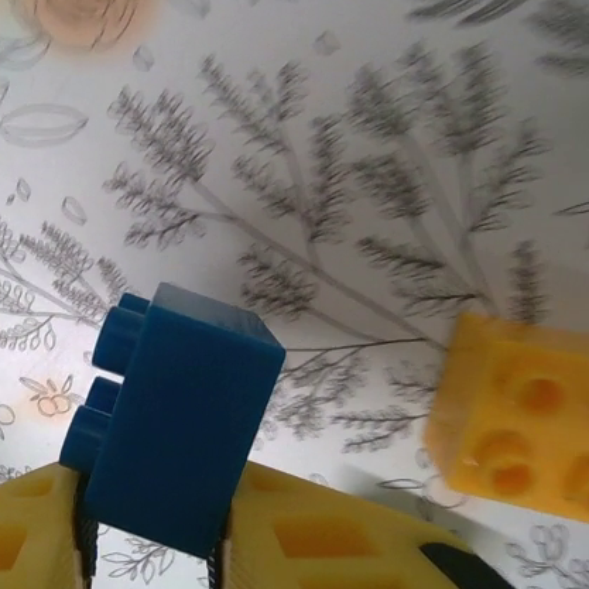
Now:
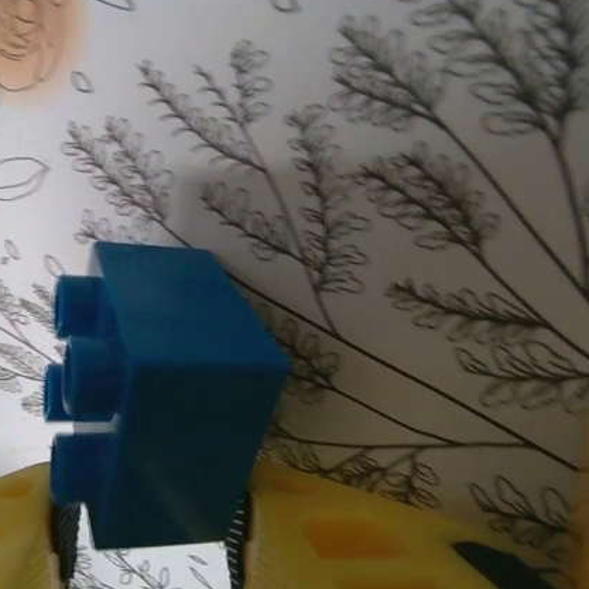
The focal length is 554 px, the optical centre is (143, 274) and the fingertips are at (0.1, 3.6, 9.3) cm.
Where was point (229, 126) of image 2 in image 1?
[270, 117]
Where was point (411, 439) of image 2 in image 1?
[354, 342]
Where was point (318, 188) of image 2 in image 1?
[325, 171]
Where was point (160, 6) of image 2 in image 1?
[230, 20]
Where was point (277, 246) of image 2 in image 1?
[289, 206]
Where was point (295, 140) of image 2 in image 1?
[316, 137]
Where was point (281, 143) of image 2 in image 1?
[305, 137]
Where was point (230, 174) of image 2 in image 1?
[261, 153]
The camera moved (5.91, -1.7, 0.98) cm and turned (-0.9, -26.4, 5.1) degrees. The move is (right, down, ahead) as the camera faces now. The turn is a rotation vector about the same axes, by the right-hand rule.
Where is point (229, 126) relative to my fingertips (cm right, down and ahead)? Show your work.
In image 1: (270, 117)
Lens distortion: small
With the camera's turn undone = (270, 117) rotated by (0.9, 26.4, -5.1) degrees = (577, 40)
Shift in x = 577 - 229 = 348 px
Pixels from centre = 577 - 143 = 434 px
Depth = (focal length * move right - pixels from centre * move ahead) / shift = (554 * 5.91 - 434 * 0.98) / 348 = (3274.14 - 425.32) / 348 = 2848.82 / 348 = 8.2 cm
Right of the camera = (x - centre x) * depth / focal length = (229 - 143) * 8.2 / 554 = 1.3 cm
Down from the camera = (y - centre y) * depth / focal length = (126 - 274) * 8.2 / 554 = -2.2 cm
From the fingertips = (right, down, depth) - fingertips = (1.3, -2.2, 8.2) - (0.1, 3.6, 9.3) = (1.2, -5.8, -1.1) cm
If I closed now, would that point be between the fingertips? no
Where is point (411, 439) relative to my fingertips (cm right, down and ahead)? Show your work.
In image 1: (354, 342)
Lens distortion: small
With the camera's turn undone = (354, 342) rotated by (0.9, 26.4, -5.1) degrees = (749, 316)
Shift in x = 749 - 411 = 338 px
Pixels from centre = 749 - 143 = 606 px
Depth = (focal length * move right - pixels from centre * move ahead) / shift = (554 * 5.91 - 606 * 0.98) / 338 = (3274.14 - 593.88) / 338 = 2680.26 / 338 = 7.9 cm
Right of the camera = (x - centre x) * depth / focal length = (411 - 143) * 7.9 / 554 = 3.8 cm
Down from the camera = (y - centre y) * depth / focal length = (439 - 274) * 7.9 / 554 = 2.4 cm
From the fingertips = (right, down, depth) - fingertips = (3.8, 2.4, 7.9) - (0.1, 3.6, 9.3) = (3.7, -1.2, -1.4) cm
If I closed now, would that point be between the fingertips? maybe
